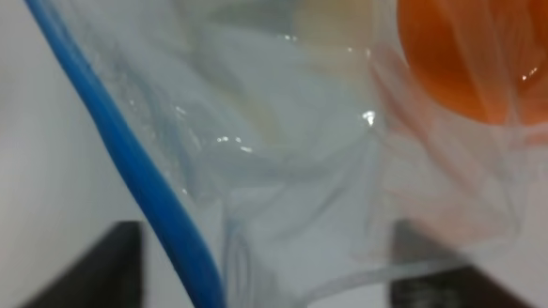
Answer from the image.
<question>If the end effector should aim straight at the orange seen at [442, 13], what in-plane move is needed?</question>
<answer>82 mm to the right, then 20 mm up</answer>
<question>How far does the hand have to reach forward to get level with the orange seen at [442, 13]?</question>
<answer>135 mm</answer>
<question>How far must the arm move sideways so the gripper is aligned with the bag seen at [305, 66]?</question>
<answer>33 mm to the right</answer>
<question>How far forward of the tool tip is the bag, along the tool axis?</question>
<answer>194 mm</answer>
